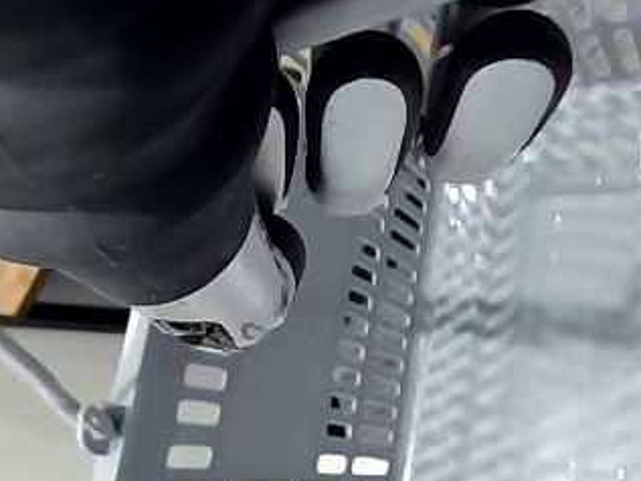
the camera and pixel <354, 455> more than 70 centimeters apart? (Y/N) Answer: N
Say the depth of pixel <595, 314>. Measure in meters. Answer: 0.304 meters from the camera.
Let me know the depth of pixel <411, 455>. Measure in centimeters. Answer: Close to 32.4 centimeters.
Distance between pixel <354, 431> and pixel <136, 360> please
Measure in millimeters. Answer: That's roughly 142 millimeters.
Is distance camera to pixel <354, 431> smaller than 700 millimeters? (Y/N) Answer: Y
